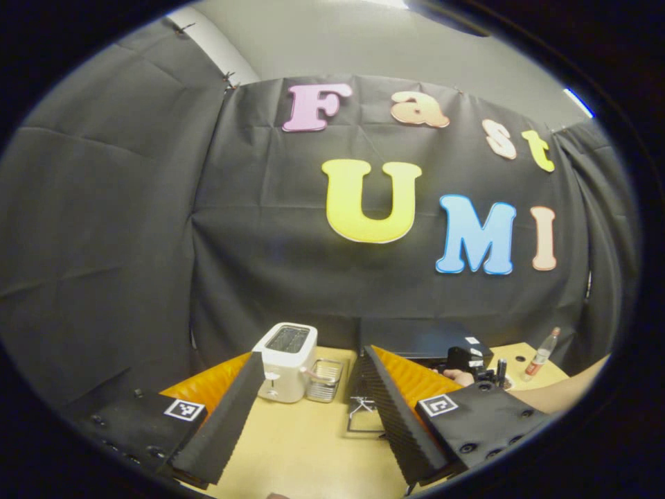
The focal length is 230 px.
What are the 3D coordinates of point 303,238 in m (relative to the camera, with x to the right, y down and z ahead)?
(-0.100, -0.046, 0.766)

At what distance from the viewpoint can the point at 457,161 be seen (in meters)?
0.717

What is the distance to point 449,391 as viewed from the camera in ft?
0.248

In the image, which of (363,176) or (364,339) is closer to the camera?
(364,339)

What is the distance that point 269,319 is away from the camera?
80.5cm

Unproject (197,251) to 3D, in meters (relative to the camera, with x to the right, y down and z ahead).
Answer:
(-0.503, 0.005, 0.722)

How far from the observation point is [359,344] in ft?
1.673

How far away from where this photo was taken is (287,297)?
0.786 metres

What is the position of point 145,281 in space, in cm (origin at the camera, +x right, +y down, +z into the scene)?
(-55.9, 10.7, 48.7)

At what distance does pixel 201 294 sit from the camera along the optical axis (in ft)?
2.441

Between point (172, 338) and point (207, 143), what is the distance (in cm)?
88.3

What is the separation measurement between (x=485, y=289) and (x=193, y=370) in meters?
1.284

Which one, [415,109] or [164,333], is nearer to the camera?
[164,333]

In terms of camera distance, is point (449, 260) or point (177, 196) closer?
point (177, 196)

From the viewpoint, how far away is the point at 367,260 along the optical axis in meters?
0.758

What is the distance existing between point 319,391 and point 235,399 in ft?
1.752

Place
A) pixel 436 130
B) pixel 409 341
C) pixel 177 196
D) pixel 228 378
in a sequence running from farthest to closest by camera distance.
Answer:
1. pixel 436 130
2. pixel 177 196
3. pixel 409 341
4. pixel 228 378

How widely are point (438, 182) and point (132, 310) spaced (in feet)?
3.721

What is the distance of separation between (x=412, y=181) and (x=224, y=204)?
704mm

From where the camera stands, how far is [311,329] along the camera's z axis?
626 mm

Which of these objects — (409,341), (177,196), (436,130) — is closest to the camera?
(409,341)

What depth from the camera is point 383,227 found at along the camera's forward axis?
2.433 feet
